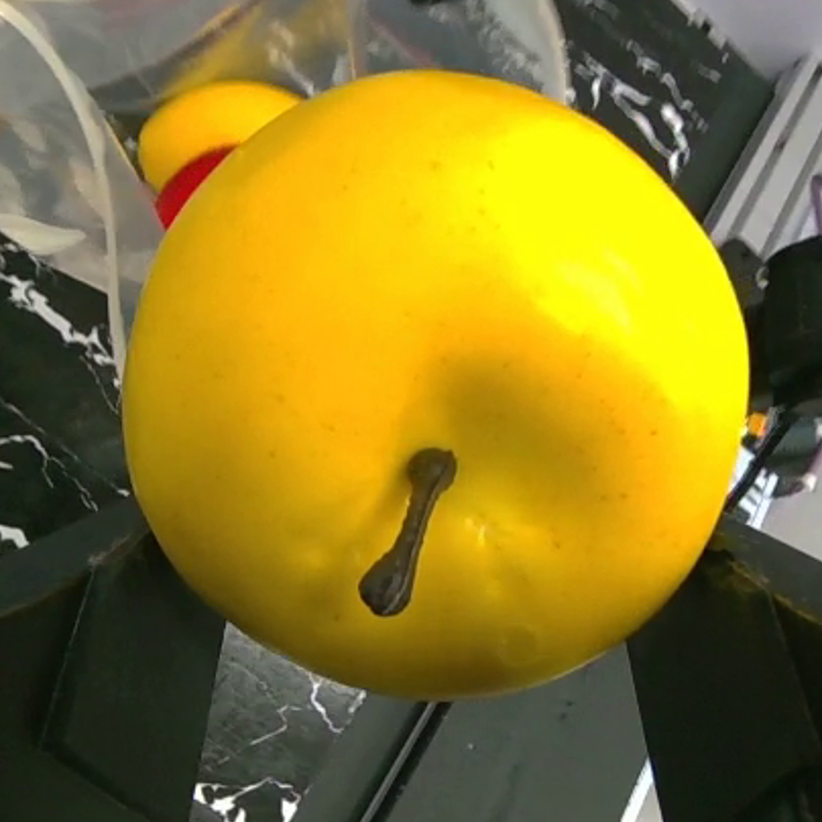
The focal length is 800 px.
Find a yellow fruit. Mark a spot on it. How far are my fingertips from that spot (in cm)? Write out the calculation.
Where the fingertips would meet: at (428, 472), depth ≈ 14.9 cm
Yellow fruit: at (432, 261), depth ≈ 7.9 cm
Forward = object depth - fingertip depth = 7.9 - 14.9 = -7.0 cm
Right of the fingertips ≈ 0.1 cm
Down from the fingertips ≈ -3.0 cm
Distance = √(forward² + right² + down²) = √((-7.0)² + 0.1² + (-3.0)²) = 7.6 cm
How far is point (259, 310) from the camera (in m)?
0.080
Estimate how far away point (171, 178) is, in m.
0.332
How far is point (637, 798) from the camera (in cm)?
42.9
